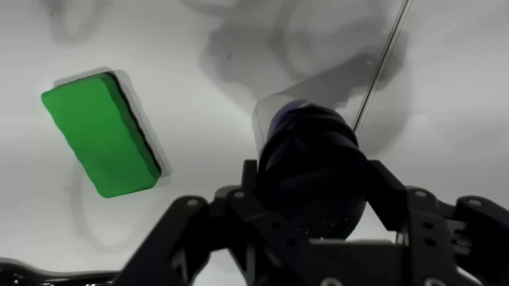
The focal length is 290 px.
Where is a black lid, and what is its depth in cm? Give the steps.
Position in the image: (318, 202)
Edges: (260, 153), (365, 189)
Size in the image = sqrt((365 - 260)**2 + (189 - 153)**2) = 111 px
Actual size ~ 6.0 cm
Depth = focal length * actual size / size in the image = 290 * 6.0 / 111 = 15.7 cm
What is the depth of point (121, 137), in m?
0.239
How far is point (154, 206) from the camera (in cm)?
29.4
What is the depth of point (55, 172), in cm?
27.7
